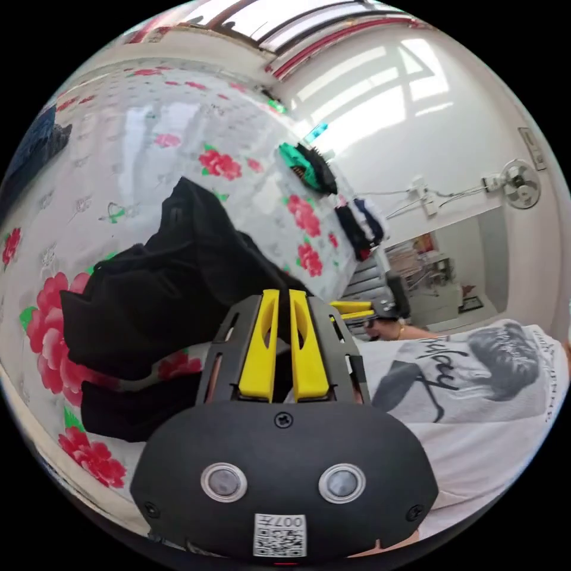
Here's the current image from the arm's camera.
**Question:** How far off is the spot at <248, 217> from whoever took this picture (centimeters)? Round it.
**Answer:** ~49 cm

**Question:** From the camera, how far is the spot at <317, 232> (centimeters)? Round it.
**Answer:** ~79 cm

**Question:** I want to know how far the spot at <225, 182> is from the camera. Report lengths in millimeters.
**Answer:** ~449 mm

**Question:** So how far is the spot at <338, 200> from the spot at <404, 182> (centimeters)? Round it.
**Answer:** ~79 cm

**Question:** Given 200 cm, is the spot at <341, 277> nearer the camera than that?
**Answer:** yes

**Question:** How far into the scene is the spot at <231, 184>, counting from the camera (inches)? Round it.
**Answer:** ~18 in

